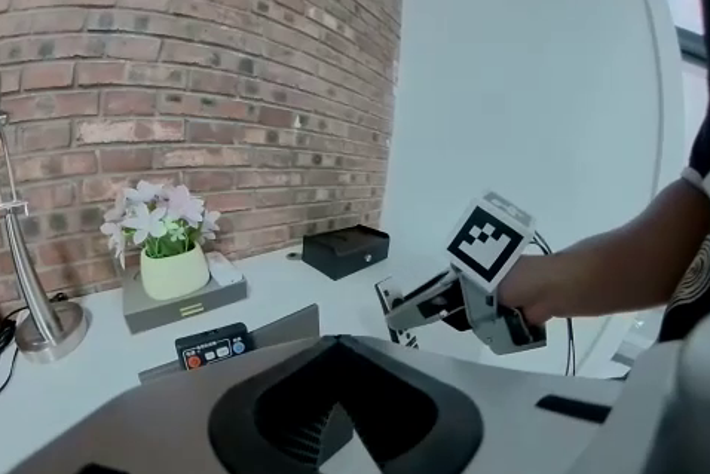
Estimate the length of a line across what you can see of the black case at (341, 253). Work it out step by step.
True size: about 25.8 cm
Edges: (305, 261), (388, 243)
Size in pixels = sqrt((388 - 305)^2 + (261 - 243)^2) = 85 px
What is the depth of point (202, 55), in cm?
39.0
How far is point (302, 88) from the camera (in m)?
0.600
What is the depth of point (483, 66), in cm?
66.0
